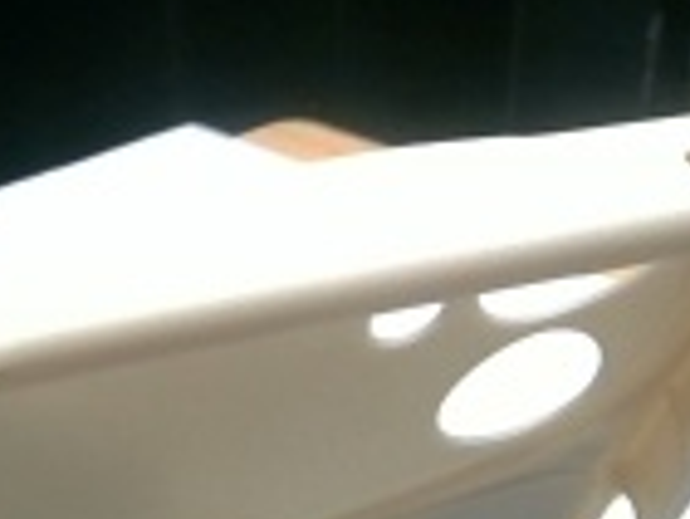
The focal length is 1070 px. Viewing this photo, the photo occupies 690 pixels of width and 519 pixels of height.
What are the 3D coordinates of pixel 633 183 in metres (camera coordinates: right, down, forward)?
(0.021, -0.006, 0.081)

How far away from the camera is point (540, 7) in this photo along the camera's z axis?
1598 millimetres

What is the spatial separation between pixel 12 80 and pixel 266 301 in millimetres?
1421

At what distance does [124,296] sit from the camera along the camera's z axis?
0.070 m

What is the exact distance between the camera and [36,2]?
4.562 ft

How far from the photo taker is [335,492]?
0.095 metres

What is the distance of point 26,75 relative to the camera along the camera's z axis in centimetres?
141.4

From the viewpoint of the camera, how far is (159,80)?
1593 millimetres

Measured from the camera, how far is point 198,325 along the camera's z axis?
0.230 ft

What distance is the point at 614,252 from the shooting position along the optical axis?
79 mm

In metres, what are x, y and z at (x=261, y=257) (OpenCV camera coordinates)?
(-0.006, 0.000, 0.072)

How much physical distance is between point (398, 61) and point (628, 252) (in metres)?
1.684

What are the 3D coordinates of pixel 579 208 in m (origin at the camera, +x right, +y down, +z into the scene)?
(0.017, -0.004, 0.079)

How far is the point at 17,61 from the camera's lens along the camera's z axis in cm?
139.4

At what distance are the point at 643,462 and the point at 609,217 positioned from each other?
0.040 meters
